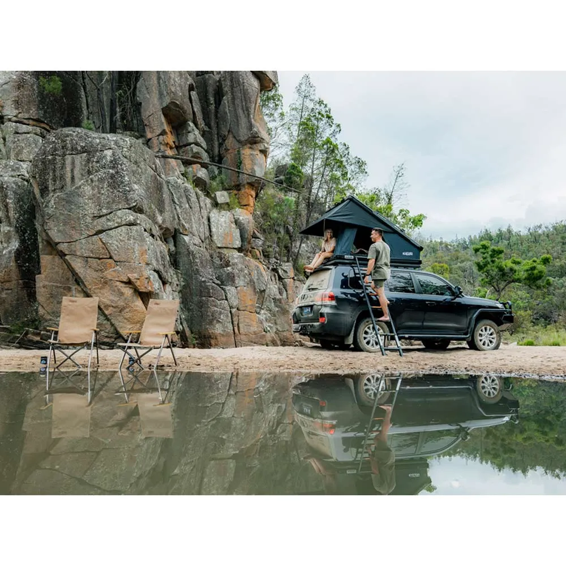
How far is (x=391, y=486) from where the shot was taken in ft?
8.71

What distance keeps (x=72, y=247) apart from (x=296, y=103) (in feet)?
73.6

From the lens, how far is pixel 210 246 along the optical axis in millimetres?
15555

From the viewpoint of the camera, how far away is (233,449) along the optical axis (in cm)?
321

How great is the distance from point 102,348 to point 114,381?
13.5 ft

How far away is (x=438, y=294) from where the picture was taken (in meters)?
9.40

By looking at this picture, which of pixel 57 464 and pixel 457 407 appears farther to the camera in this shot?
pixel 457 407

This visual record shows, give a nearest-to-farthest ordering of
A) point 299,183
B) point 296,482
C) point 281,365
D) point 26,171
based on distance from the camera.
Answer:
1. point 296,482
2. point 281,365
3. point 26,171
4. point 299,183

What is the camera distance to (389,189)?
1246 inches

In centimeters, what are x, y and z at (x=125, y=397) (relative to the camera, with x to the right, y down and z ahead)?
(-174, 127, 500)

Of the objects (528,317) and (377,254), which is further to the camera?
(528,317)

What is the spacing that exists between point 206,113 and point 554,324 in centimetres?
2228

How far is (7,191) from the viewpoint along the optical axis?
36.7 feet

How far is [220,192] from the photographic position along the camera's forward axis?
697 inches

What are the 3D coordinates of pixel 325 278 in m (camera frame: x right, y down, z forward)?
(0.83, -0.08, 8.91)

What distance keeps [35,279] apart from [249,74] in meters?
13.3

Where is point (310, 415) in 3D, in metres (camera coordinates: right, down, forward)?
(0.26, 1.24, 4.21)

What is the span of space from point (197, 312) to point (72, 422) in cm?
894

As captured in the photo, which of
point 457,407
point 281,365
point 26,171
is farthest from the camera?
point 26,171

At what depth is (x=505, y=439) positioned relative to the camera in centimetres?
350

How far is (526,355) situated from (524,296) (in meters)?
26.4

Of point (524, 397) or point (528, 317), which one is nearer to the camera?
point (524, 397)

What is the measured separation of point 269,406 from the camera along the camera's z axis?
15.2 feet
